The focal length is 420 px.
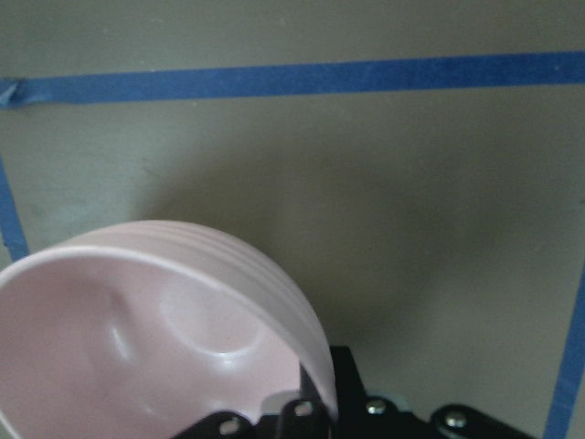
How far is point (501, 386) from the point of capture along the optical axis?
7.21 inches

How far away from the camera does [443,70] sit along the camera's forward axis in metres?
0.138

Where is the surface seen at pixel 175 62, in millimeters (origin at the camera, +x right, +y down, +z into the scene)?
(-41, -55, 147)

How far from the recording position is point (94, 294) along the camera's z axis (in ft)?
0.561

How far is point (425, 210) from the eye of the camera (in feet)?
0.514

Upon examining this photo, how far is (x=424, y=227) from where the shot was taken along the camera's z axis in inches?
6.26

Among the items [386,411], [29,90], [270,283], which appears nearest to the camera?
[386,411]

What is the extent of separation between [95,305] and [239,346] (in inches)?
2.43

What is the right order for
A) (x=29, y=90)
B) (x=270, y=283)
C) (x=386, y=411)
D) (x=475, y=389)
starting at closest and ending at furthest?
1. (x=386, y=411)
2. (x=270, y=283)
3. (x=29, y=90)
4. (x=475, y=389)

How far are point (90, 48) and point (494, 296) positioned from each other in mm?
176

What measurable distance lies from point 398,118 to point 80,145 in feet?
0.390

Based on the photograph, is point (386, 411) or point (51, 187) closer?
point (386, 411)

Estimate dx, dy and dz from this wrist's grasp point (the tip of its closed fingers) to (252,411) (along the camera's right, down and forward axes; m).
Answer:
(-0.030, 0.023, 0.019)

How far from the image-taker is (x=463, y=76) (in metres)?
0.138

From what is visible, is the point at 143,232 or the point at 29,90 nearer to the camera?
the point at 143,232

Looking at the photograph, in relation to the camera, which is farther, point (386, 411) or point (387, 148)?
point (387, 148)

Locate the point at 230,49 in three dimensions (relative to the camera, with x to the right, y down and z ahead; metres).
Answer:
(-0.021, -0.058, 0.143)

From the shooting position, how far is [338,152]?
0.152m

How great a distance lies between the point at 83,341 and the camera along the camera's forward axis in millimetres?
172

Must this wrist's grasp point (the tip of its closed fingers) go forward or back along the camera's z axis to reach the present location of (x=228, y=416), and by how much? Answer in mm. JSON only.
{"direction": "back", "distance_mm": 54}

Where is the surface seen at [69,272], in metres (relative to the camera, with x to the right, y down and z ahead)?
(-0.083, 0.019, 0.157)

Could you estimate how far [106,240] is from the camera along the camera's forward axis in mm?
128

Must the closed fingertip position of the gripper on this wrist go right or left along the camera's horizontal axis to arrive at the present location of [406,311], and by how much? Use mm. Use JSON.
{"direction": "right", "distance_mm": 34}

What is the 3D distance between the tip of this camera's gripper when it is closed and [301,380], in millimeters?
29

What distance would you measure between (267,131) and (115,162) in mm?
61

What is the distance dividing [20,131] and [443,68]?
0.515 feet
